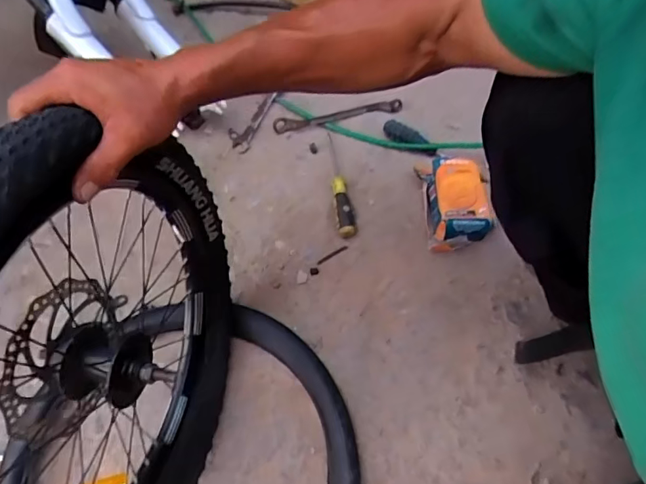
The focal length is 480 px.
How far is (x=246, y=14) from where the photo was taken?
0.97 m

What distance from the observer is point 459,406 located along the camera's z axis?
2.122 ft

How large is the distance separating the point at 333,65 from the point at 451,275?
40.7cm

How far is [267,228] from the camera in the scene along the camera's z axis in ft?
2.52

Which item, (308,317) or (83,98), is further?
(308,317)

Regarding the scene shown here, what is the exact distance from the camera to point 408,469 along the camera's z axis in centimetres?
61.2

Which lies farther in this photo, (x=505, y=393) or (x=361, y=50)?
(x=505, y=393)

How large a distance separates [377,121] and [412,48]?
448 millimetres

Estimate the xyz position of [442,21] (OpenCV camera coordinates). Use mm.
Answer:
(96, -178, 387)

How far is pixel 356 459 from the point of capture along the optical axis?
612 millimetres

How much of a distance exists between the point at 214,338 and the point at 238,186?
26.7cm

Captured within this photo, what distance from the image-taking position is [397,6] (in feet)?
1.26

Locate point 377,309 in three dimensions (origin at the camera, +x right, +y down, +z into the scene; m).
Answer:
(0.079, 0.099, 0.698)

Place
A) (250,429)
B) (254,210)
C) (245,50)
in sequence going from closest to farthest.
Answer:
(245,50) < (250,429) < (254,210)

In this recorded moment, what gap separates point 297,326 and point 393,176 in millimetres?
297

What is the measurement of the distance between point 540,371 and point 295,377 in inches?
13.19

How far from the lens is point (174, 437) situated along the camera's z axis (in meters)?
0.57

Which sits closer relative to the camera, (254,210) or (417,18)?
(417,18)

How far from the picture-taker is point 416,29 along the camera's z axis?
39.2 centimetres

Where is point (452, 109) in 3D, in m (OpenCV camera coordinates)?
(0.243, -0.248, 0.897)

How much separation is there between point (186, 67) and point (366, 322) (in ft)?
1.43

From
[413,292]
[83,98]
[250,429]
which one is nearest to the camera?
[83,98]

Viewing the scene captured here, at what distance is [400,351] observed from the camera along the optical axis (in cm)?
67.5
